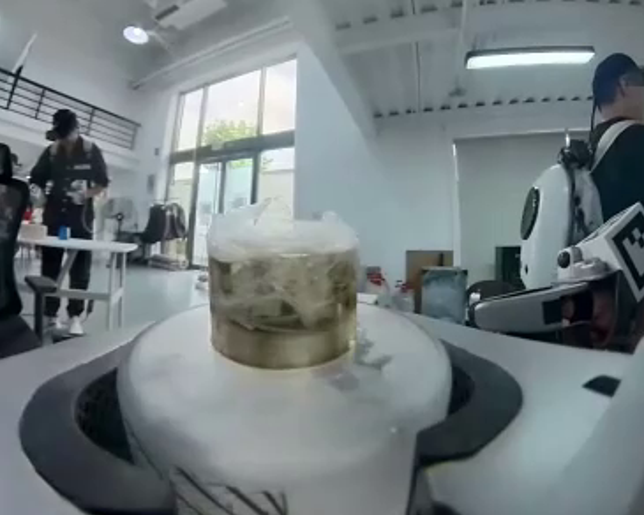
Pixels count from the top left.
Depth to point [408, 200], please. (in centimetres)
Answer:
354.6 centimetres.
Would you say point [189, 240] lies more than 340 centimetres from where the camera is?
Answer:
Yes.
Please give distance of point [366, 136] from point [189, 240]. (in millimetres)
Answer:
3953 millimetres.
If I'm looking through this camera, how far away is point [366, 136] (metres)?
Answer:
3.597 metres.
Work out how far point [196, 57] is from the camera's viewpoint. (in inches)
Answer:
162.1 inches.
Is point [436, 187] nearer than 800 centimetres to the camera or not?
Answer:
Yes.
